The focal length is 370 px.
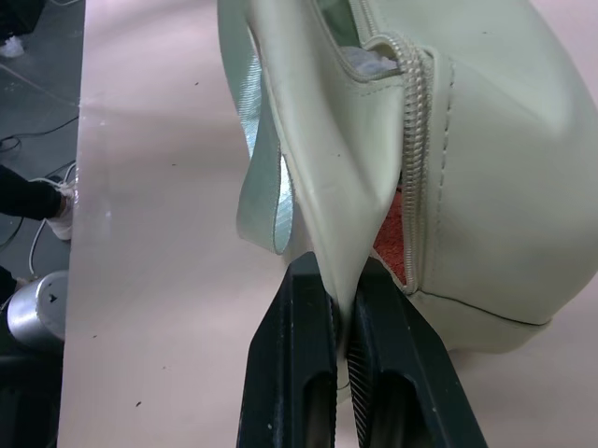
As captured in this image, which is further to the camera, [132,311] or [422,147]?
[132,311]

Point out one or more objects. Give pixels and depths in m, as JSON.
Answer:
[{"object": "zipper", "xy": [413, 139], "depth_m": 0.078}]

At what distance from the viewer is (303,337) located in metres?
0.062

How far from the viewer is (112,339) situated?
0.211m

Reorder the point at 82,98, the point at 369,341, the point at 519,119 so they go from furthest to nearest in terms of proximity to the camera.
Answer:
the point at 82,98 > the point at 519,119 > the point at 369,341

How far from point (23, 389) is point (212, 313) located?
0.713ft

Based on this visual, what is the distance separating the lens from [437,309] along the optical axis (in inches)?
4.32

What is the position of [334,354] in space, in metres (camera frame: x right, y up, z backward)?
(0.006, -0.021, -0.061)

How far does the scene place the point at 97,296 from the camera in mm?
226

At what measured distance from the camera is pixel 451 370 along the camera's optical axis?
6.1 cm

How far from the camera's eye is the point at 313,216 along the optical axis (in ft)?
0.231

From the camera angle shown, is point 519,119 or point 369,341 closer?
point 369,341

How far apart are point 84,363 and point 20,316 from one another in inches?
8.02

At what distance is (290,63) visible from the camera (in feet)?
0.261

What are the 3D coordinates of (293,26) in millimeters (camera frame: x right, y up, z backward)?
(0, 44, -82)

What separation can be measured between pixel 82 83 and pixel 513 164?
0.405 m

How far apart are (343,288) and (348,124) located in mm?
36

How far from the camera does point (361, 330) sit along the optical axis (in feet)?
0.214
